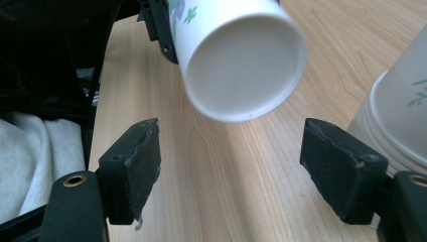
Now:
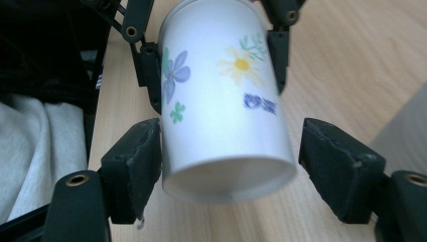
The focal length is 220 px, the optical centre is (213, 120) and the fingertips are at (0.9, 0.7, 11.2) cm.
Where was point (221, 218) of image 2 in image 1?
[211, 218]
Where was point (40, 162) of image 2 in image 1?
[43, 174]
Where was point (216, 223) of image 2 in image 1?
[206, 223]
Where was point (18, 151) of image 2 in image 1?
[20, 164]
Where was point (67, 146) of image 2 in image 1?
[67, 159]
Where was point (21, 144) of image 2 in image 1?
[23, 158]
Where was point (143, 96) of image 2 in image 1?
[138, 110]
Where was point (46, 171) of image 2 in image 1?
[48, 182]
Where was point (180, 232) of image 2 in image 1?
[174, 233]
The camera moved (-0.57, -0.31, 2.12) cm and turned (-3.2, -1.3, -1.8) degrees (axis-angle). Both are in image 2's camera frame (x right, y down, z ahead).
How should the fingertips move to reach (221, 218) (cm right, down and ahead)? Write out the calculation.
In image 1: (211, 218)
Lens distortion: small
Without the rotation = (211, 218) rotated by (3.2, 1.3, 1.8) degrees = (213, 204)
Disparity in y = 204 - 218 = -14 px
Pixels from centre = 204 - 120 = 84 px
Depth = (focal length · move down - pixels from centre · move ahead) / disparity = (220 · (-0.31) - 84 · 2.12) / (-14) = (-68.2 - 178.08) / (-14) = -246.28 / (-14) = 17.6 cm
Right of the camera = (x - centre x) · depth / focal length = (221 - 213) · 17.6 / 220 = 0.6 cm
Down from the camera = (y - centre y) · depth / focal length = (218 - 120) · 17.6 / 220 = 7.8 cm
Offset = (right, down, depth) - fingertips = (0.6, 7.8, 17.6) - (0.9, 0.7, 11.2) = (-0.3, 7.1, 6.4) cm
Between the fingers? no
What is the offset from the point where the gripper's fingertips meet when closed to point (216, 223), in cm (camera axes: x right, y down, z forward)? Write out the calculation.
In image 1: (206, 223)
Lens distortion: small
Without the rotation = (206, 223) rotated by (3.2, 1.3, 1.8) degrees = (208, 208)
Disparity in y = 208 - 223 = -15 px
Pixels from centre = 208 - 120 = 88 px
Depth = (focal length · move down - pixels from centre · move ahead) / disparity = (220 · (-0.31) - 88 · 2.12) / (-15) = (-68.2 - 186.56) / (-15) = -254.76 / (-15) = 17.0 cm
Right of the camera = (x - centre x) · depth / focal length = (216 - 213) · 17.0 / 220 = 0.2 cm
Down from the camera = (y - centre y) · depth / focal length = (223 - 120) · 17.0 / 220 = 8.0 cm
Offset = (right, down, depth) - fingertips = (0.2, 8.0, 17.0) - (0.9, 0.7, 11.2) = (-0.7, 7.3, 5.8) cm
Between the fingers? no
